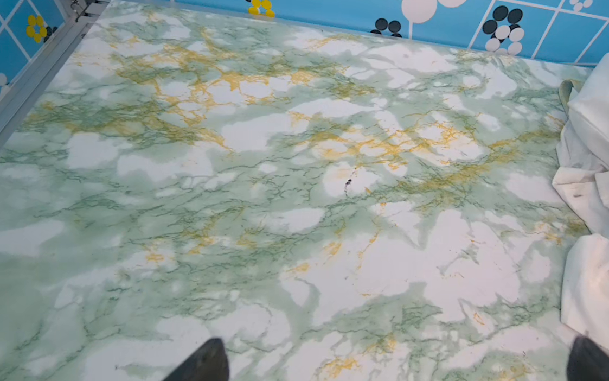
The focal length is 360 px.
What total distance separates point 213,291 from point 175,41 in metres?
0.310

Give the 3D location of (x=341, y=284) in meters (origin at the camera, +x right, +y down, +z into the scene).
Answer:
(0.037, 0.077, 0.337)

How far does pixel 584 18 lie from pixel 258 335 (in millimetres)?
620

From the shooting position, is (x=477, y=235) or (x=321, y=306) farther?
(x=477, y=235)

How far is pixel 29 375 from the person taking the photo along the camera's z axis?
1.017ft

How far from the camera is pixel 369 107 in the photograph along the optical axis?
17.72 inches

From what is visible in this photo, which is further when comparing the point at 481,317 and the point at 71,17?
the point at 71,17

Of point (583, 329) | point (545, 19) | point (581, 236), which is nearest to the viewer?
point (583, 329)

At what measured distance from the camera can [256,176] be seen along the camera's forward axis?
395mm

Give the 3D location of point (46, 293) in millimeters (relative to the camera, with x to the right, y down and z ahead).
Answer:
(-185, 69, 338)

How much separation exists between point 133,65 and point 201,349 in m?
0.440

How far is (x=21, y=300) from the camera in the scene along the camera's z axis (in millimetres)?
335

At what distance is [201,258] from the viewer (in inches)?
13.80

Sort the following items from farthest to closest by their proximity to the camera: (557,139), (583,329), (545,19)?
(545,19), (557,139), (583,329)

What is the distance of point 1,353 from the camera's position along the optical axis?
31.7 cm

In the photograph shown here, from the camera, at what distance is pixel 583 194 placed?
1.218ft

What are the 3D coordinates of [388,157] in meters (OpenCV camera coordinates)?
(0.099, -0.036, 0.410)

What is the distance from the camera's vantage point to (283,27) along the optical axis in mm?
520

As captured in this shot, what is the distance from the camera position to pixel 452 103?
0.457 metres

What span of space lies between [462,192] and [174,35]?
1.328 ft

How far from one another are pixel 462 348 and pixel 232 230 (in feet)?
0.747

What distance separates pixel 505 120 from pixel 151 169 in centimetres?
42.3
